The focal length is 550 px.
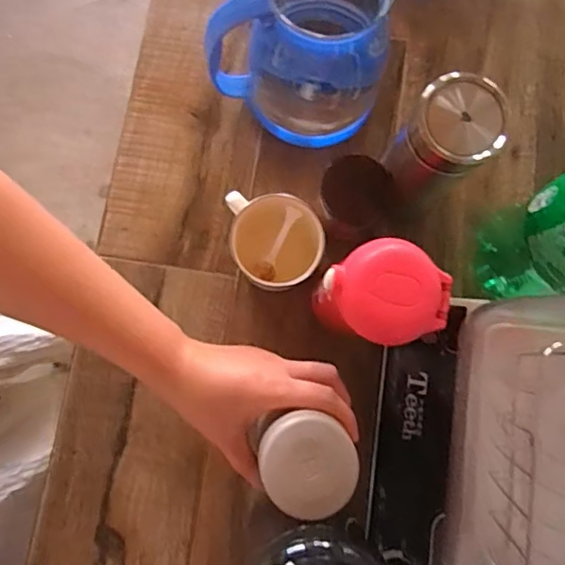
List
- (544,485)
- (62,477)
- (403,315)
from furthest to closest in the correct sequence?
(62,477) > (544,485) > (403,315)

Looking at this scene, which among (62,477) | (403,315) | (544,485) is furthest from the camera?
(62,477)

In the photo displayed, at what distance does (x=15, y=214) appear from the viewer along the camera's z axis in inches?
13.68

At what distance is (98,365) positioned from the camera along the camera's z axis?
1.862 feet

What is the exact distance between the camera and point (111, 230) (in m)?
0.580

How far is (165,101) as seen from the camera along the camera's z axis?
1.981 ft

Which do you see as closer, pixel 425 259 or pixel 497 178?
pixel 425 259

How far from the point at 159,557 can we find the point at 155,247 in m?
0.299

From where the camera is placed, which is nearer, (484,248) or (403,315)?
(403,315)

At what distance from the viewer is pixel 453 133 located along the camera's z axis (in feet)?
1.312

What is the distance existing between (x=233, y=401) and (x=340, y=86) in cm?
30.4

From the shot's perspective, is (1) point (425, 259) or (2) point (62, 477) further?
(2) point (62, 477)

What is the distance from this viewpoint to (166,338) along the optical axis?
0.409m

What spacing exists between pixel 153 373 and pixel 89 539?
242 mm

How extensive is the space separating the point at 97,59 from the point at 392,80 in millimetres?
1009

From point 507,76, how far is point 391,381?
0.368m

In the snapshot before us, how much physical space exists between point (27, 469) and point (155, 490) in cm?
31.5

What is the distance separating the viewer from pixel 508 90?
0.620 m

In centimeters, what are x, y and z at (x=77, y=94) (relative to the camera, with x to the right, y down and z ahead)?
(-52.1, -47.8, 135.1)

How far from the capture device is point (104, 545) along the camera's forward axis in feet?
1.816

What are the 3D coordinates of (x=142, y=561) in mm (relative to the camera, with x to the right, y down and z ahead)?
(-133, 260, 553)

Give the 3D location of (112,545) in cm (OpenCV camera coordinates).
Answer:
(-16.2, 24.7, 55.3)

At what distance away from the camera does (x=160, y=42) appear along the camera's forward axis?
2.011ft
